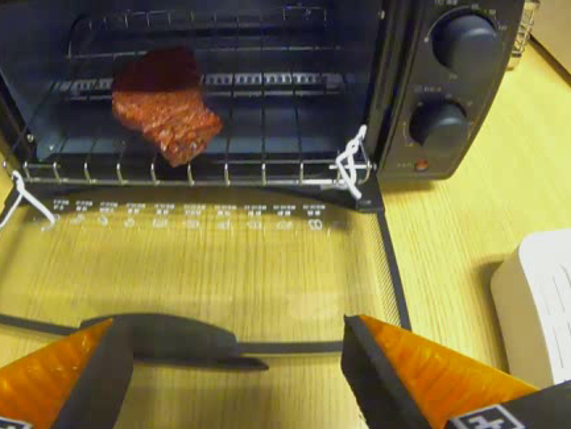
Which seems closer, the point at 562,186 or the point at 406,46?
the point at 406,46

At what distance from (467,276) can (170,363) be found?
0.641ft

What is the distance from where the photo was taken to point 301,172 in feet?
0.871

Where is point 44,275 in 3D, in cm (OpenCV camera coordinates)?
(-15.9, 5.2, 25.6)

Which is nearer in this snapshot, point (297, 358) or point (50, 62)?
point (297, 358)

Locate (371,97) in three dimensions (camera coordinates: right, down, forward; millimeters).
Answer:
(51, -76, 239)

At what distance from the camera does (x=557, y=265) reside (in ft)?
0.732

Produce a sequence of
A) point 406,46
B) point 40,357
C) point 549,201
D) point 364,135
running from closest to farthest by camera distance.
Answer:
point 40,357
point 406,46
point 364,135
point 549,201

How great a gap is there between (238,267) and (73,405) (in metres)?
0.182

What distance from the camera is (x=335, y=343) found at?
0.778ft

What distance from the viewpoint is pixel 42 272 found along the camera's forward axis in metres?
0.257

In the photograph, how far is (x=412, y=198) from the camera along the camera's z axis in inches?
12.33

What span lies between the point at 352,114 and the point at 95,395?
0.241 meters

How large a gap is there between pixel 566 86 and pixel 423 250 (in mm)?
335

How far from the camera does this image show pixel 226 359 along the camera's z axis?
228mm

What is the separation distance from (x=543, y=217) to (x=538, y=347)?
14.8 centimetres

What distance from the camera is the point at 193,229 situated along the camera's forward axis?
11.21 inches

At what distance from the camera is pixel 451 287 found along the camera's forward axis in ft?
0.873

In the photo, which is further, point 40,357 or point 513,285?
point 513,285

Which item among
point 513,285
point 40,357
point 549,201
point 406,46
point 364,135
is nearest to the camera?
point 40,357

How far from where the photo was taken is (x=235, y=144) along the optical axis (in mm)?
300

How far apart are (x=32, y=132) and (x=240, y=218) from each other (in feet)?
0.537

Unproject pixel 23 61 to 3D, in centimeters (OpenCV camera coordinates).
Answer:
(-17.7, -11.5, 23.5)
